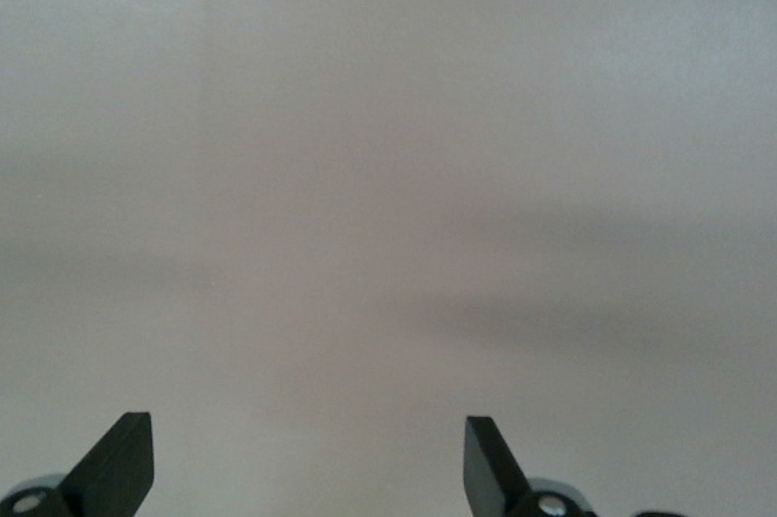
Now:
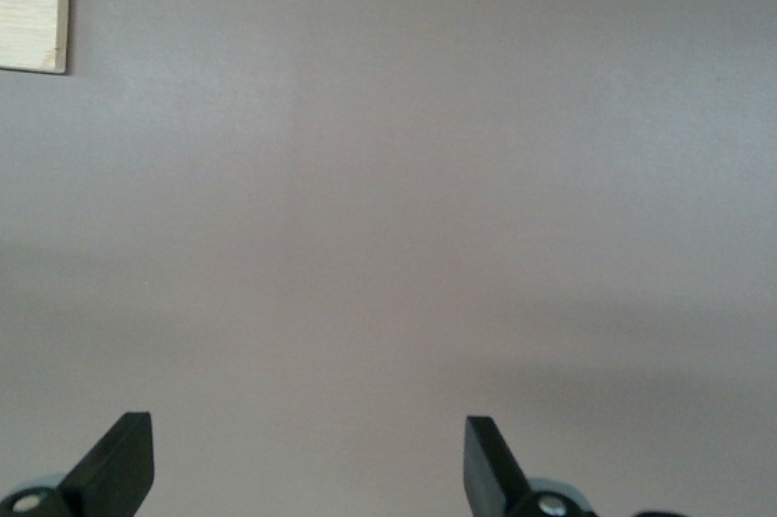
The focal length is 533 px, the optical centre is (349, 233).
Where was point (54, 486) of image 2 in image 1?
on the gripper
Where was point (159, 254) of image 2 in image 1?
[51, 161]
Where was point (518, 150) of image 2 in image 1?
[476, 39]
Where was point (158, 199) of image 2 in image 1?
[43, 94]
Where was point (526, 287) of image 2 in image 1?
[478, 202]
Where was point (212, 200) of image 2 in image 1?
[109, 96]
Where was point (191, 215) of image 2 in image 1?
[85, 114]
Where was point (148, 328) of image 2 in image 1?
[46, 248]
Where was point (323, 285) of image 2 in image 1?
[246, 199]
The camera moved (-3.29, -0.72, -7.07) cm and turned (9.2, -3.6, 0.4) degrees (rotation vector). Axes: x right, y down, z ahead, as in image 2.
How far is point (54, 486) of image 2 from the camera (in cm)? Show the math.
Same point in image 1: it moves with the camera, so can't triangulate
Depth: about 11.4 cm
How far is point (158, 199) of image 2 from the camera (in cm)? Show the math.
Same point in image 1: (43, 94)
Lens distortion: small
Without the rotation = (43, 94) rotated by (-9.2, 3.6, -0.4) degrees = (93, 187)
Shift in x = 93 - 158 = -65 px
Pixels from centre = 93 - 349 = -256 px
Depth = (focal length * move right - pixels from centre * move ahead) / shift = (533 * (-3.29) - (-256) * (-7.07)) / (-65) = (-1753.57 - 1809.92) / (-65) = -3563.49 / (-65) = 54.8 cm
